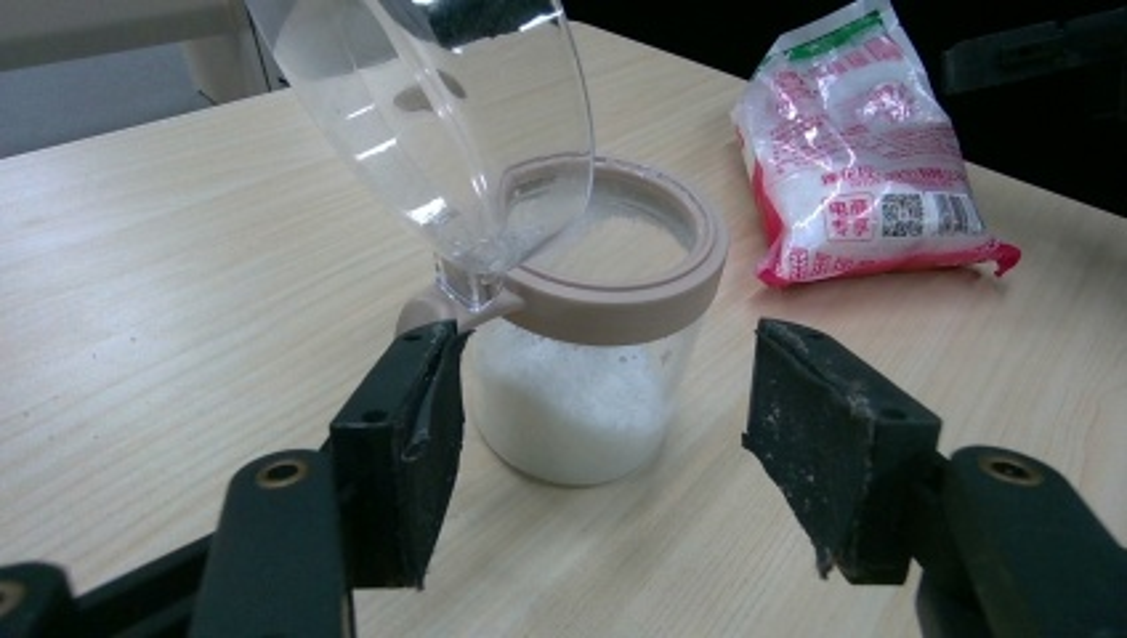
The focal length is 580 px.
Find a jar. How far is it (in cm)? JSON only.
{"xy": [572, 368], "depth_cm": 16.5}
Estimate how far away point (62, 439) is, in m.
0.207
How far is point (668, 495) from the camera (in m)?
0.208
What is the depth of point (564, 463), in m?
0.198
